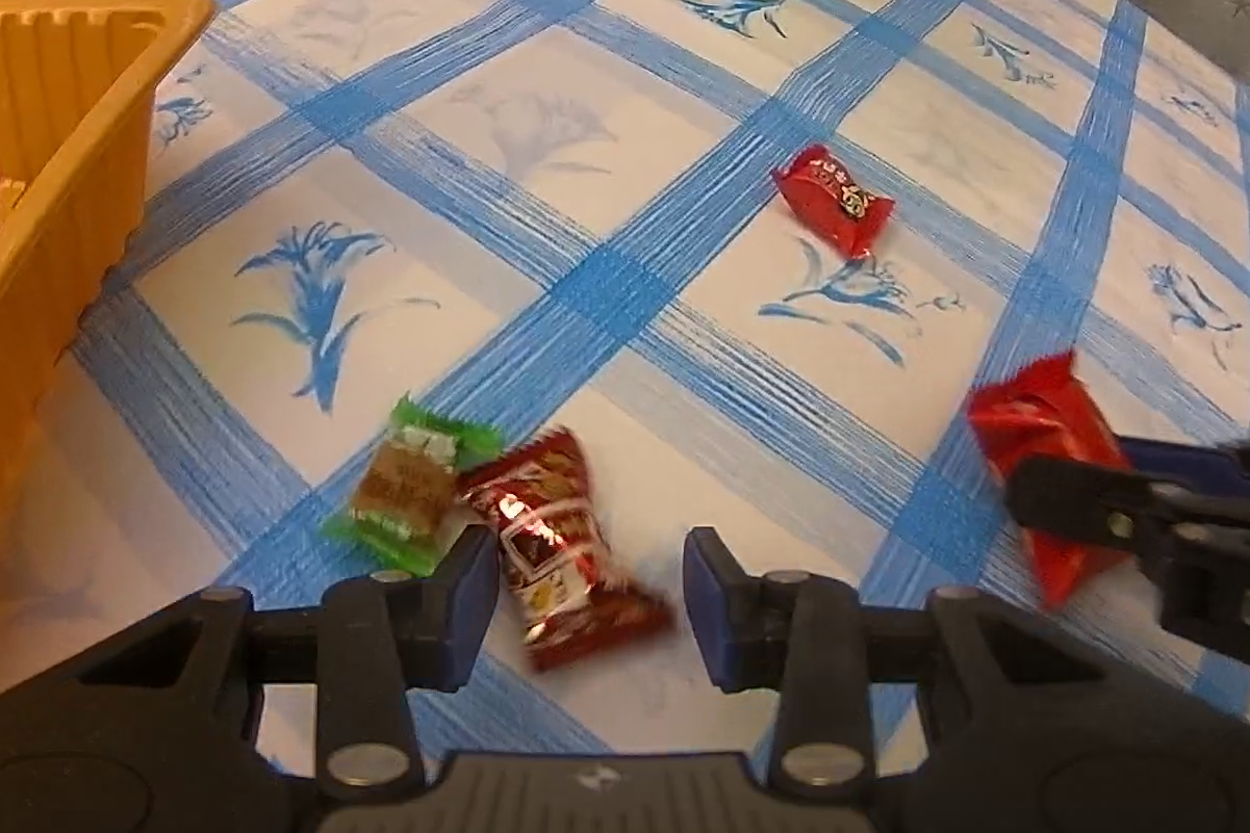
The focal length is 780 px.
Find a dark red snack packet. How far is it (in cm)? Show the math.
Position in the image: (579, 607)
Endpoints: (521, 446), (606, 647)
Apparent size = sqrt((606 - 521)^2 + (647 - 446)^2) = 218 px
True size: about 4.8 cm
Depth = focal length * true size / apparent size = 780 * 4.8 / 218 = 17.2 cm
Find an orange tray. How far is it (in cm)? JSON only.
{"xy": [42, 86], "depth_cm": 19.1}
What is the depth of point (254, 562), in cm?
16.2
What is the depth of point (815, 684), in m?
0.075
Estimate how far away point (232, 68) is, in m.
0.264
